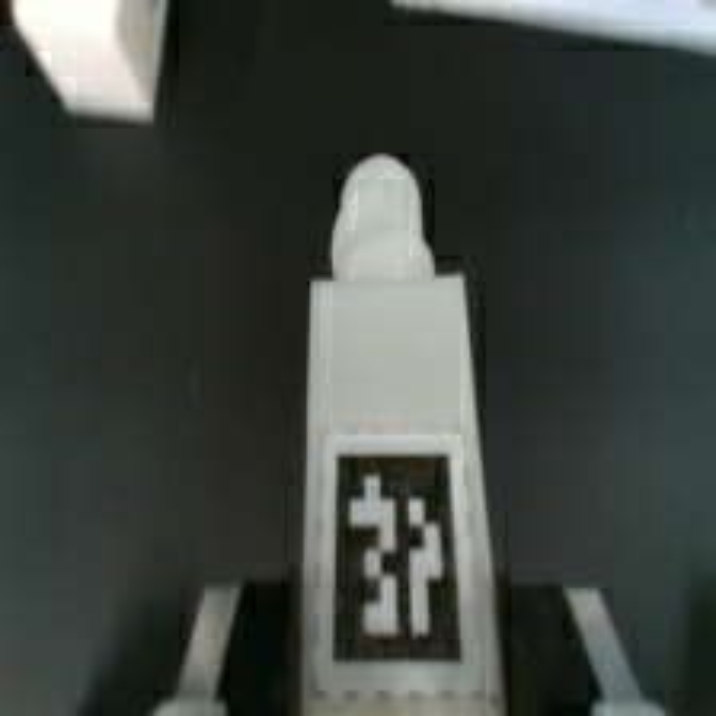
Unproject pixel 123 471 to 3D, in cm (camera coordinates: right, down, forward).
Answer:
(-7.6, 2.1, 16.1)

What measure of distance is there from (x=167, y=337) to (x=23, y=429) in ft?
0.16

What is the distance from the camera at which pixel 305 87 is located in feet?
0.58

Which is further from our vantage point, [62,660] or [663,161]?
[663,161]

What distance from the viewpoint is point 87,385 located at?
16.4cm

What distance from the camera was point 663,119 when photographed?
17.8cm

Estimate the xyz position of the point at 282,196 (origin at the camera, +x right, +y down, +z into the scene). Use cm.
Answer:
(-2.7, -3.0, 17.2)

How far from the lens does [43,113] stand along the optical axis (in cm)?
17.4

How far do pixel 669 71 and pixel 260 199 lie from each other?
0.482 ft

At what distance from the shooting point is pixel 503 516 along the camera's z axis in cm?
16.2

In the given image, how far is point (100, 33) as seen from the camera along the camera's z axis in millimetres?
163

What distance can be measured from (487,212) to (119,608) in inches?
5.47

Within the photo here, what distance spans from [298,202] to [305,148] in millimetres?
11

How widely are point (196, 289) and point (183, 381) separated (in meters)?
0.02

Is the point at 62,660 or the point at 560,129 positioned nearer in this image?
the point at 62,660

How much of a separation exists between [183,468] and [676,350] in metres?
0.16

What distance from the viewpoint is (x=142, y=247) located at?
0.17 meters

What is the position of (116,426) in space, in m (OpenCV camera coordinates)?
(-0.079, 0.013, 0.163)

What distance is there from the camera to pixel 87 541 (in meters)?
0.16

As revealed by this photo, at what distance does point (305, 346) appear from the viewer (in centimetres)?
16.7
